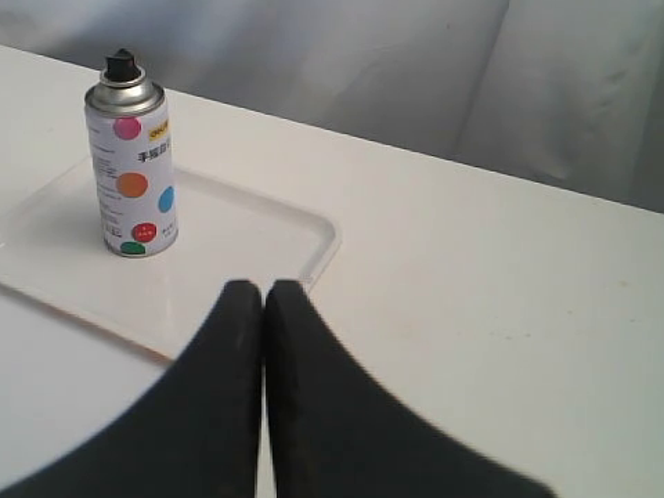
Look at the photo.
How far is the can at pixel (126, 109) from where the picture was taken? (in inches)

about 18.1 inches

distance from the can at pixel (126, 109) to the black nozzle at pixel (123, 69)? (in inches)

about 1.1 inches

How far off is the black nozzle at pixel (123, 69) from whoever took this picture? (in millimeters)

about 465 millimeters

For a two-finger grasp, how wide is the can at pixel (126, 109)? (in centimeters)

about 5.6 centimeters

